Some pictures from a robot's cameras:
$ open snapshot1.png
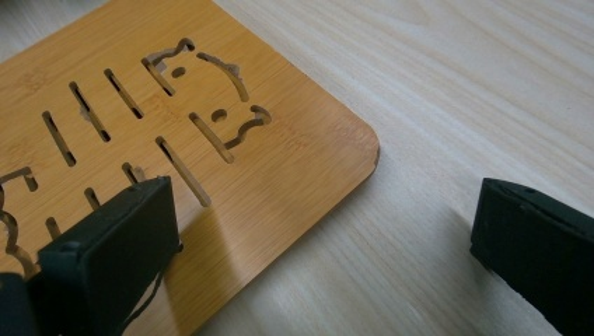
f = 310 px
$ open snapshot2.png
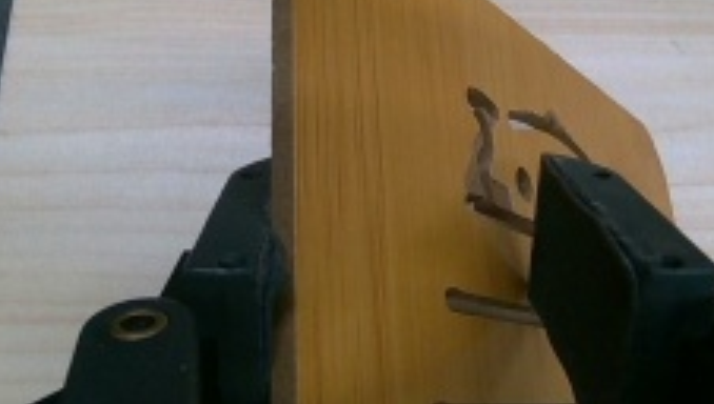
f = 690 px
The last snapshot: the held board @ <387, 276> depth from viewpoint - 8.6cm.
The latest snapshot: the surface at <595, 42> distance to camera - 20.3cm.
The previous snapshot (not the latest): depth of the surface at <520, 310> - 8.7cm.
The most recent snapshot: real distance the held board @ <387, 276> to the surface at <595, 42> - 14.7cm.
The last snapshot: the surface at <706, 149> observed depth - 19.5cm.
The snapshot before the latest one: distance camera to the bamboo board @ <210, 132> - 10.4cm.
